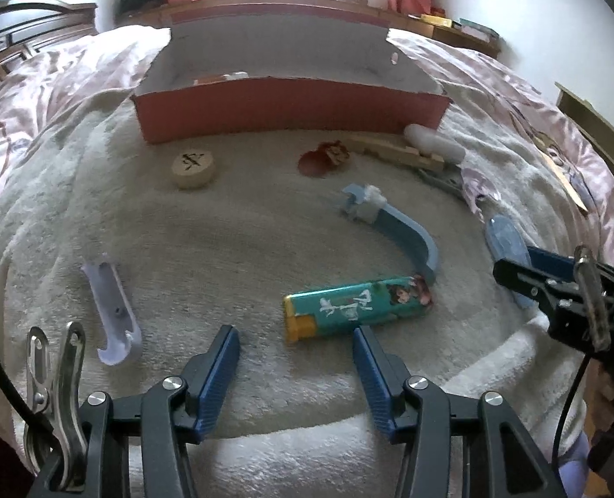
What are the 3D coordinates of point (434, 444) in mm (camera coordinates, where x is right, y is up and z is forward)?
(33, -48, 49)

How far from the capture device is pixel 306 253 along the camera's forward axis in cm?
14.8

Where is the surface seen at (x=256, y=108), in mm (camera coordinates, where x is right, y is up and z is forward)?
(-37, 108, 182)

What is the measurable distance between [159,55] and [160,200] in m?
0.178

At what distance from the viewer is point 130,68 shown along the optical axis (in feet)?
0.966

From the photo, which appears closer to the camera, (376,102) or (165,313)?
(165,313)

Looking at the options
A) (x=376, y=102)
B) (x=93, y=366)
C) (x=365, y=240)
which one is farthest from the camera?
(x=376, y=102)

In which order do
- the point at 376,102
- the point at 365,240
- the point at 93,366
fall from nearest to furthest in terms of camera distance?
1. the point at 93,366
2. the point at 365,240
3. the point at 376,102

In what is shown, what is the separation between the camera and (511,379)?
0.096m

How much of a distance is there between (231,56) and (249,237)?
0.270m

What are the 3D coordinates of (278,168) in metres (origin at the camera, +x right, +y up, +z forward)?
(-0.020, 0.056, 0.181)

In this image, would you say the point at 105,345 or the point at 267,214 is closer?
the point at 105,345

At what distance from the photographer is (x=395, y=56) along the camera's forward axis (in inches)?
10.62

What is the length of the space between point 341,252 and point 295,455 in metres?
0.107

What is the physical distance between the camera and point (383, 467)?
75 millimetres

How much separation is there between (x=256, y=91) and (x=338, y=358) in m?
0.181

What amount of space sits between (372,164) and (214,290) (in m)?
0.147

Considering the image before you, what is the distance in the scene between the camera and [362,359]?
10.1cm

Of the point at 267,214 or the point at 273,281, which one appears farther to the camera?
the point at 267,214

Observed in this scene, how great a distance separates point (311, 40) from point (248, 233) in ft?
0.929

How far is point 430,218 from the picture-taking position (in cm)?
17.6

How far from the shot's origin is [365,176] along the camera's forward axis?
188mm

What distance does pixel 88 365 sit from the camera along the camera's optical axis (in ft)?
0.310
